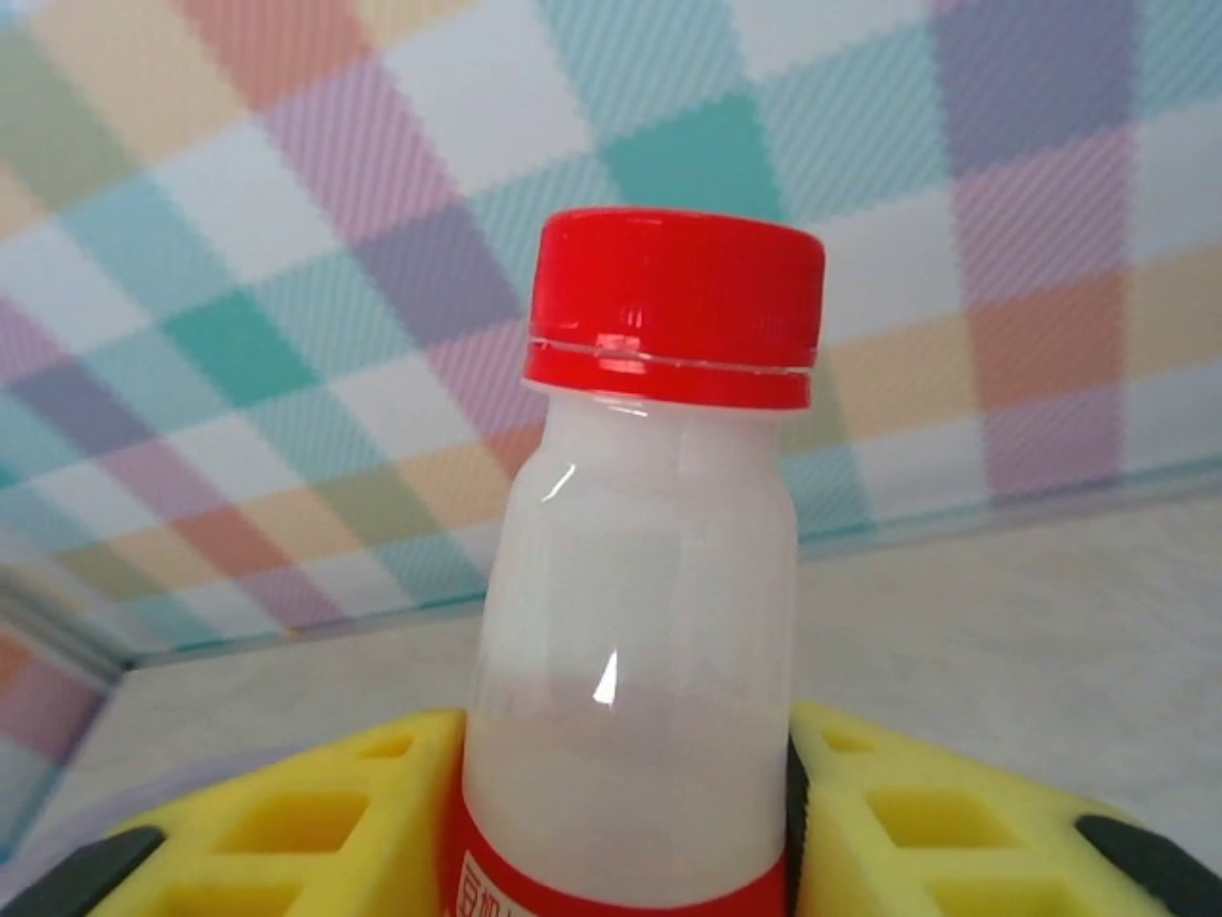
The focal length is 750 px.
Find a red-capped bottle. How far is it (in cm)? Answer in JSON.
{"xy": [650, 574], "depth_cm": 6.8}
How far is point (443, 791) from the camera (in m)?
0.077
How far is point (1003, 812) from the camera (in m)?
0.064
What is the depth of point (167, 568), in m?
0.755
